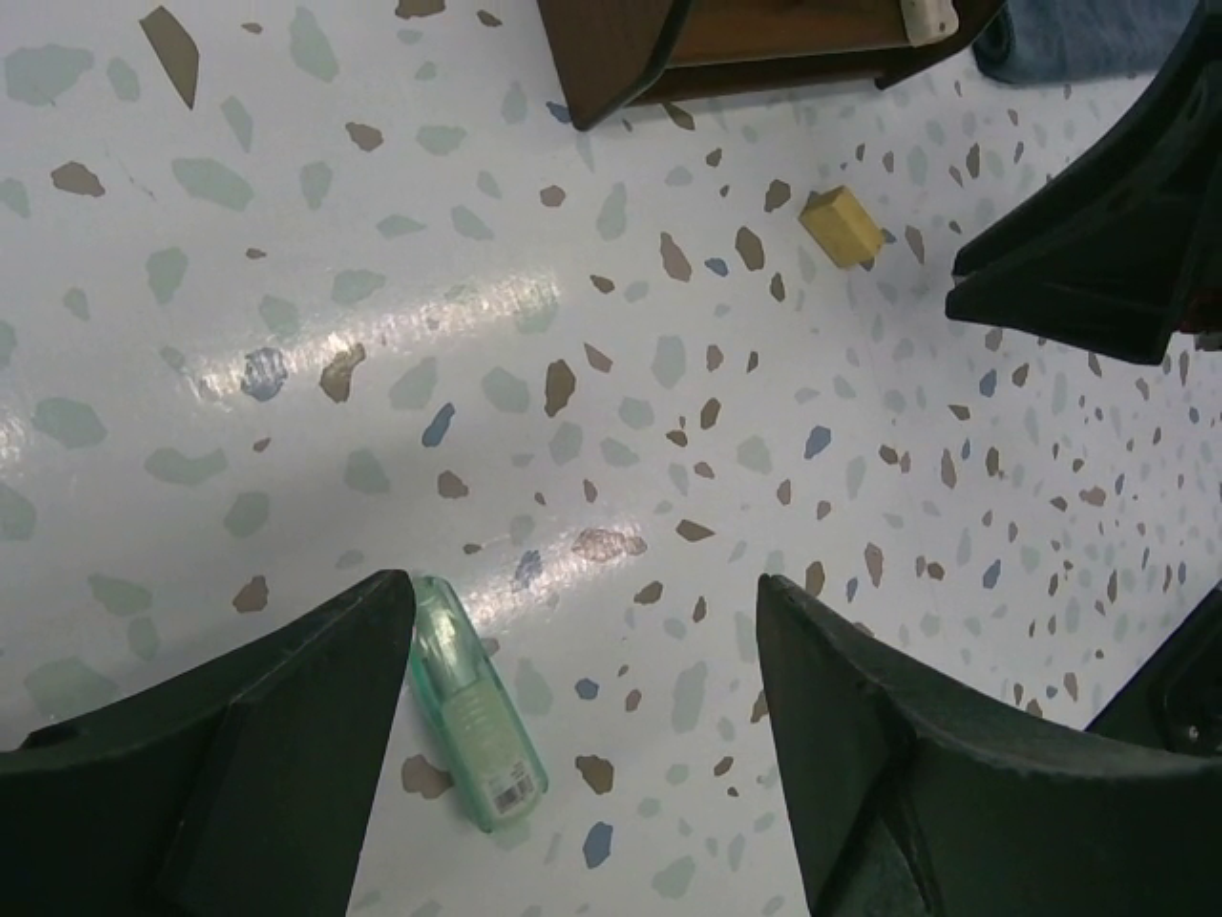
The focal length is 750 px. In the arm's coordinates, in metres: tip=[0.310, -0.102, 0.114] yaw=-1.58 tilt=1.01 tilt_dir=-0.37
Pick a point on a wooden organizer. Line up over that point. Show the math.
Wooden organizer: at (625, 52)
Going straight down, the gripper lands at: (430, 559)
Offset right in the image ≈ 0.047 m
Offset up in the image ≈ 0.162 m
Image right, in the arm's axes = (cos(yaw), sin(yaw)) = (cos(-1.58), sin(-1.58)) = (-0.009, -1.000)
Image up, in the arm's axes = (-sin(yaw), cos(yaw)) = (1.000, -0.009)
Move = offset right × image right + offset up × image up = 0.047 × (-0.009, -1.000) + 0.162 × (1.000, -0.009) = (0.162, -0.048) m
Target = tip + move = (0.310, -0.102) + (0.162, -0.048) = (0.472, -0.150) m
Length of the move = √(0.162² + (-0.048)²) = 0.169 m
Lined up before moving (within 0.02 m)? 0.169 ≥ 0.02, so no
